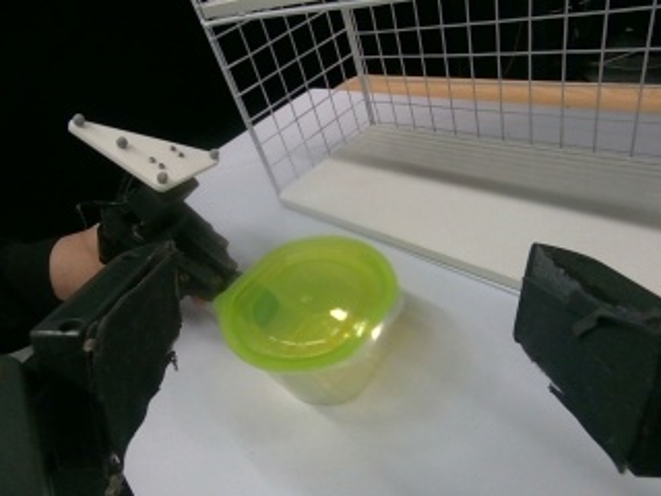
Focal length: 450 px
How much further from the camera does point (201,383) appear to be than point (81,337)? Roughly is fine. 26cm
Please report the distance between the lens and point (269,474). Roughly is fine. 25cm
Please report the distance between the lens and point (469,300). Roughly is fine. 31cm
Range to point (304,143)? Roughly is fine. 57cm
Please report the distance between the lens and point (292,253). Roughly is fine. 29cm
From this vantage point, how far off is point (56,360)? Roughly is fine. 6cm
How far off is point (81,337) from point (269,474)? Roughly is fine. 22cm
